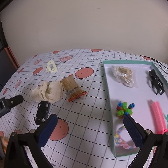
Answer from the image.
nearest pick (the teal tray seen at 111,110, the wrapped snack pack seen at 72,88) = teal tray
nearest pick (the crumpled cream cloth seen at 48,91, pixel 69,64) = crumpled cream cloth seen at 48,91
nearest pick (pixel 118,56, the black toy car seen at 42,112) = black toy car seen at 42,112
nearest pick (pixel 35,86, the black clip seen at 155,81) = black clip seen at 155,81
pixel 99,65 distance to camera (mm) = 309
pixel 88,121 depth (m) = 0.172
